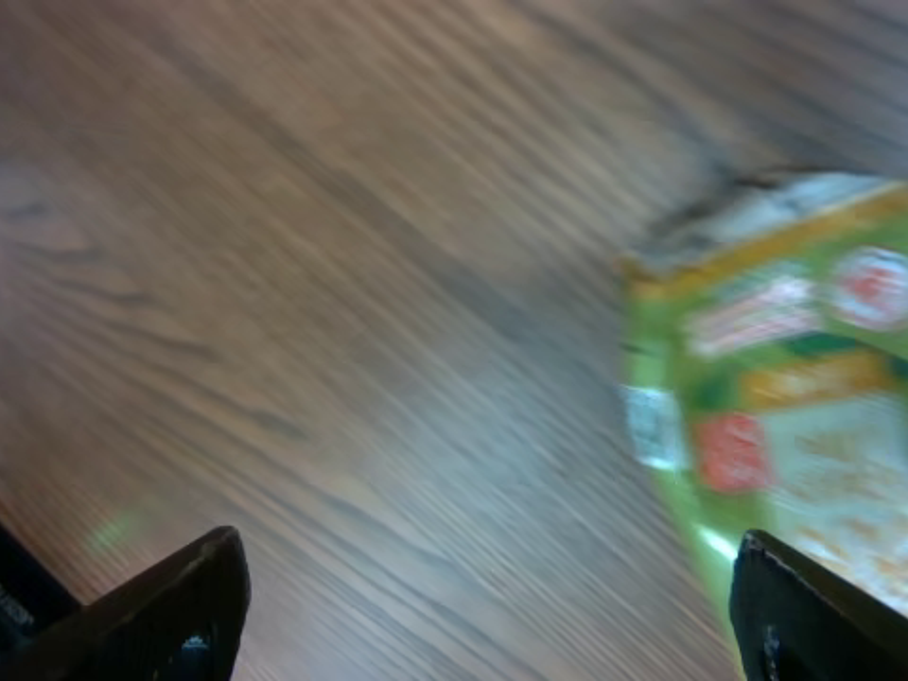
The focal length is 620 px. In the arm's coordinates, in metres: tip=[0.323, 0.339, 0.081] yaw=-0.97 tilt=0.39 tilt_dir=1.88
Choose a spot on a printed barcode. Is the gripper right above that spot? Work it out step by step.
Printed barcode: at (653, 417)
Where the gripper would land: (600, 373)
Offset right in the image: about 0.019 m
Offset up in the image: about 0.008 m (as if seen from straight overhead; perspective puts the point's pixel below the landing spot)
Image right, in the arm's axes = (cos(yaw), sin(yaw)) = (cos(-0.97), sin(-0.97)) = (0.565, -0.825)
Image up, in the arm's axes = (-sin(yaw), cos(yaw)) = (0.825, 0.565)
Move = offset right * image right + offset up * image up = 0.019 * (0.565, -0.825) + 0.008 * (0.825, 0.565) = (0.017, -0.011) m
Goal = tip + move = (0.323, 0.339) + (0.017, -0.011) = (0.340, 0.328) m
Distance to move = sqrt(0.017^2 + (-0.011)^2) = 0.02025 m
Lined up (within 0.02 m)? 0.02025 >= 0.02, so no
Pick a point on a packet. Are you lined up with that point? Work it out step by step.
Packet: at (818, 428)
Where the gripper would land: (600, 373)
Offset right in the image: about 0.048 m
Offset up in the image: about 0.010 m (as if seen from straight overhead; perspective puts the point's pixel below the landing spot)
Image right, in the arm's axes = (cos(yaw), sin(yaw)) = (cos(-0.97), sin(-0.97)) = (0.565, -0.825)
Image up, in the arm's axes = (-sin(yaw), cos(yaw)) = (0.825, 0.565)
Move = offset right * image right + offset up * image up = 0.048 * (0.565, -0.825) + 0.010 * (0.825, 0.565) = (0.035, -0.034) m
Goal = tip + move = (0.323, 0.339) + (0.035, -0.034) = (0.358, 0.305) m
Distance to move = sqrt(0.035^2 + (-0.034)^2) = 0.049 m
Lined up (within 0.02 m)? 0.049 >= 0.02, so no
